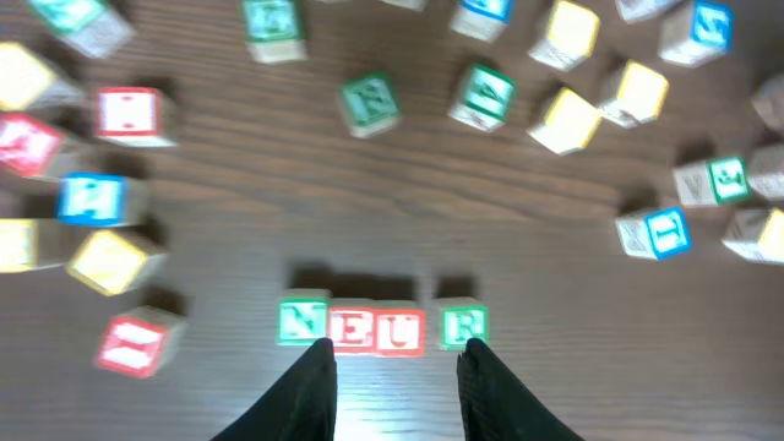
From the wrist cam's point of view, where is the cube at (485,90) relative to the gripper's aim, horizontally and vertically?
right 6 cm, then up 3 cm

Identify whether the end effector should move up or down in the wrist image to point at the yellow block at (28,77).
up

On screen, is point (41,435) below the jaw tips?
yes

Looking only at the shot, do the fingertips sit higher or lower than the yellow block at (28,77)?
lower

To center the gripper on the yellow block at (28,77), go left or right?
left

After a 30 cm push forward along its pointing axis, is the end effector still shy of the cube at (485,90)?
no

